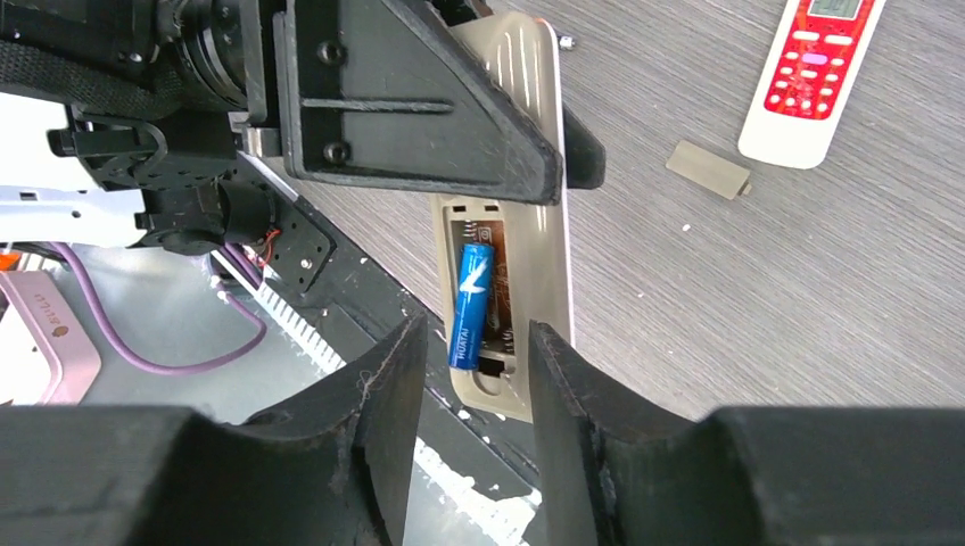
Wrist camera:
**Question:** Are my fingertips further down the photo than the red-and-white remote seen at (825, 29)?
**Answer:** Yes.

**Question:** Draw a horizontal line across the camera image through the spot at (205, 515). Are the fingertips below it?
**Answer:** No.

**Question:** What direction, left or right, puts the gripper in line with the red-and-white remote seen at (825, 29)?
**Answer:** Right.

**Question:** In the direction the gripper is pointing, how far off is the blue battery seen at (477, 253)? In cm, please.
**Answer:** 2.6 cm.

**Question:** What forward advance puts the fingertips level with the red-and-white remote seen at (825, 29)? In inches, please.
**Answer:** 9.7 in.

